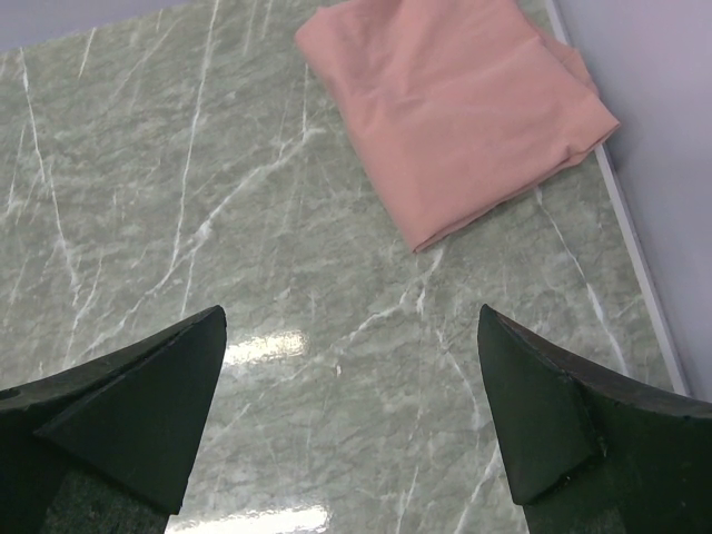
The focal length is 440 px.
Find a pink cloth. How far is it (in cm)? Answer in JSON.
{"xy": [465, 105], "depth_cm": 37.9}
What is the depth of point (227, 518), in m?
0.360
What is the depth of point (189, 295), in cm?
40.7
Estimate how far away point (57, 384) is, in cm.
8.4
